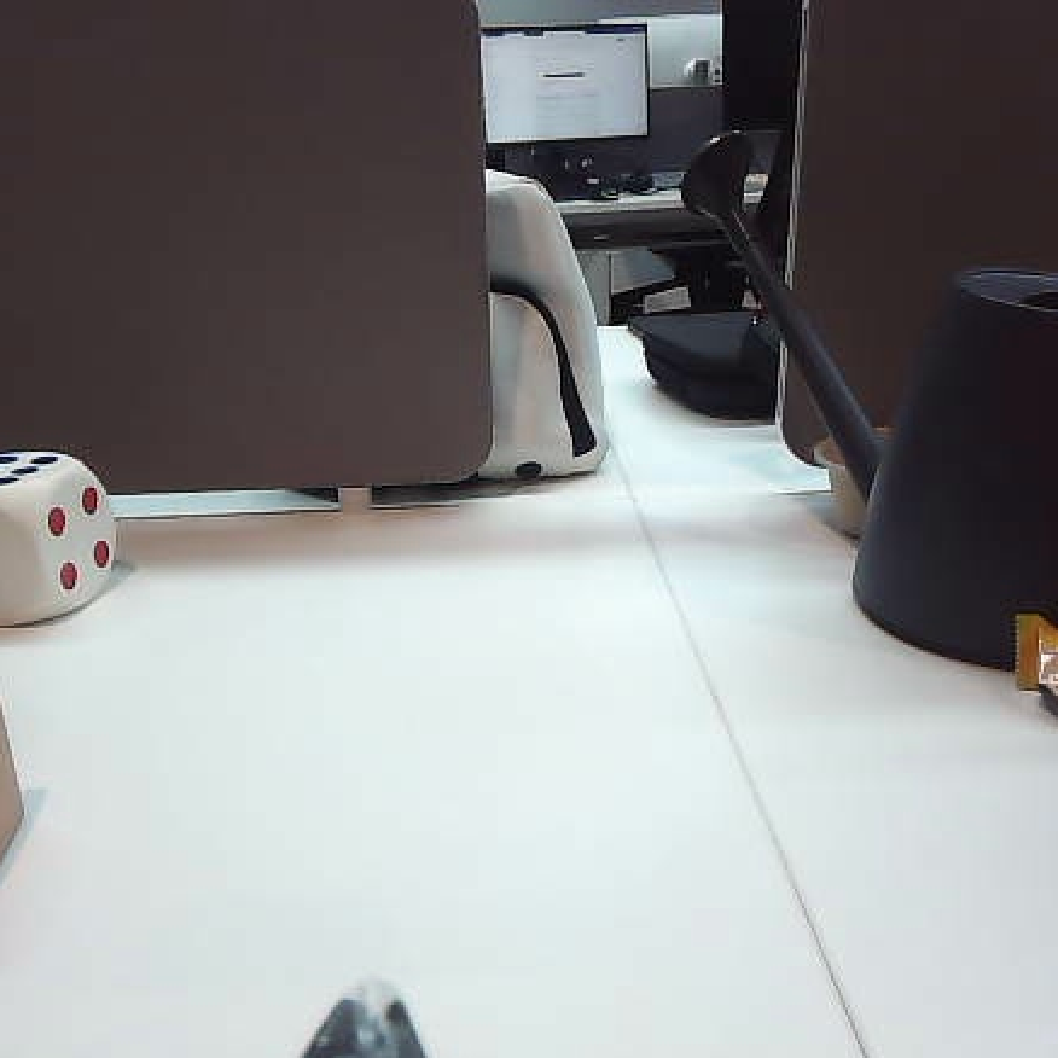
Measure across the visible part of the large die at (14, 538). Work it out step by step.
Actual size ≈ 10.2 cm
Edges: (14, 452), (14, 624)
Size in pixels = 624 - 452 = 172 px
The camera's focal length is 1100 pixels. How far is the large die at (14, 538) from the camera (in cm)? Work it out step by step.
Depth = focal length × actual size / size in pixels = 1100 × 10.2 / 172 = 65.2 cm
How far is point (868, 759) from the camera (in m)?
0.465
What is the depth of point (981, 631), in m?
0.535
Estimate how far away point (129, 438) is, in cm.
76.8
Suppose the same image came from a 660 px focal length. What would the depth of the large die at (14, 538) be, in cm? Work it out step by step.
Depth = focal length × actual size / size in pixels = 660 × 10.2 / 172 = 39.1 cm
